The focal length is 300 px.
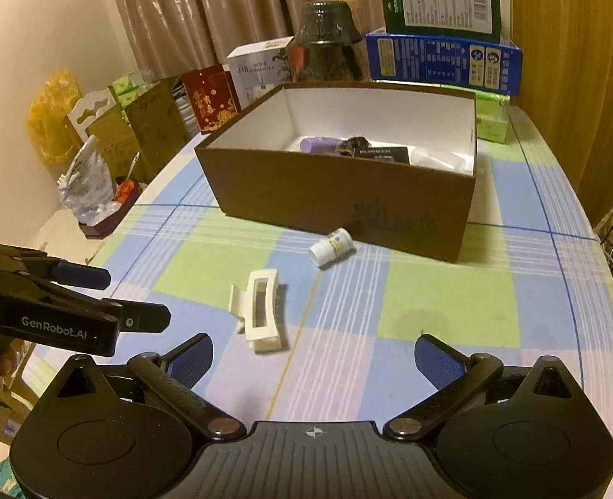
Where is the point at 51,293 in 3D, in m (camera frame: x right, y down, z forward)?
(-0.133, 0.021, 0.119)

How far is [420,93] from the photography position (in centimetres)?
41.2

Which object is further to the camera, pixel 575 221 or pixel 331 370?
pixel 575 221

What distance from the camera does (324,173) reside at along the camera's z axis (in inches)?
12.21

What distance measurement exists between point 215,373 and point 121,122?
1.135 meters

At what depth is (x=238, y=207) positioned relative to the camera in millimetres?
425

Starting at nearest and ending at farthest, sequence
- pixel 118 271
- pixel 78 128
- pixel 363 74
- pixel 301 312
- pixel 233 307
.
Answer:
pixel 233 307 < pixel 301 312 < pixel 118 271 < pixel 363 74 < pixel 78 128

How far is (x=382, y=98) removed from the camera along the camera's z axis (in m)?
0.447

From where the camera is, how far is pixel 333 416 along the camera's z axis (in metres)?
0.232

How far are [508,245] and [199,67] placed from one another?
5.448 ft

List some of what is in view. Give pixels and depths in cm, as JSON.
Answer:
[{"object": "bottle", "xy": [331, 248], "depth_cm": 34.0}]

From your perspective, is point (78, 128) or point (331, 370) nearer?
point (331, 370)

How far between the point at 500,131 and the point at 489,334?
39.7cm

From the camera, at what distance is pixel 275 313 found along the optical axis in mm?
319

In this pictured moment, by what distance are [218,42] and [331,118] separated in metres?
1.245

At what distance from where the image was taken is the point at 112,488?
0.104 feet

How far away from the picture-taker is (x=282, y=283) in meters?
0.346

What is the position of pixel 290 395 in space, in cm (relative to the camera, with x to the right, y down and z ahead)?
(-1.4, 12.8, 25.2)
